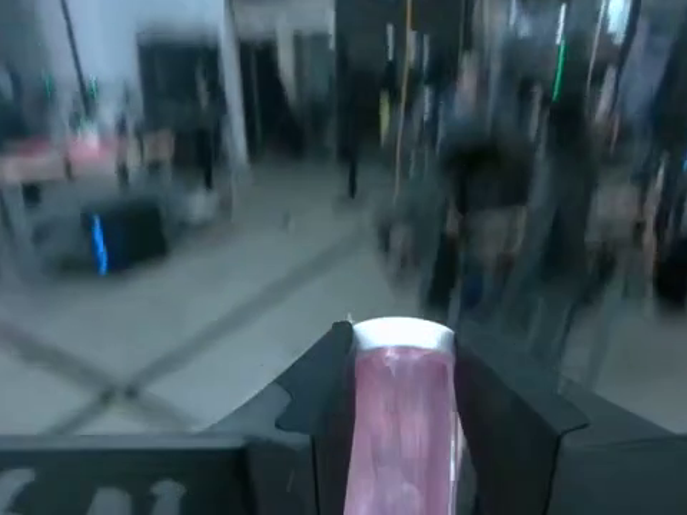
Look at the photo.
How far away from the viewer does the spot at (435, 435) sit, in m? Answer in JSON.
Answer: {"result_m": 0.100}
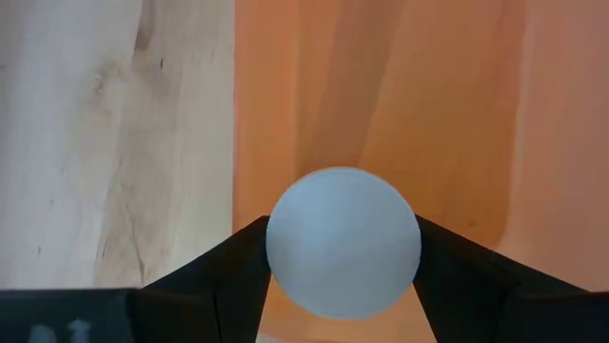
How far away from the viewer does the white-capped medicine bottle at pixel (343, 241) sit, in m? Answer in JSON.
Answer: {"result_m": 0.087}
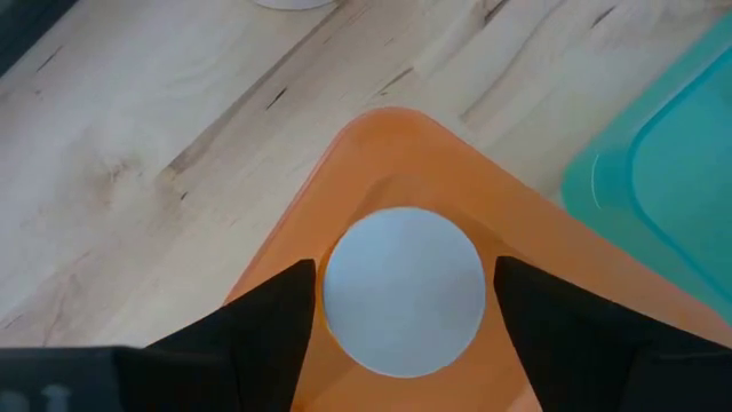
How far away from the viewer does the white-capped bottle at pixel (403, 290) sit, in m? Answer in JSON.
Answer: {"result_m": 0.099}
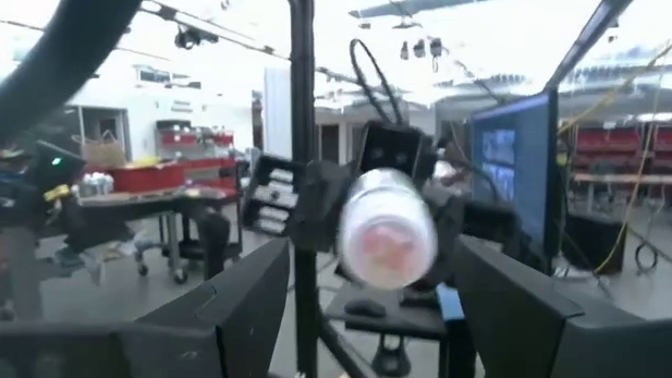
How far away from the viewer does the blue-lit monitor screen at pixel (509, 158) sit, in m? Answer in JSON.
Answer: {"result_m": 0.973}
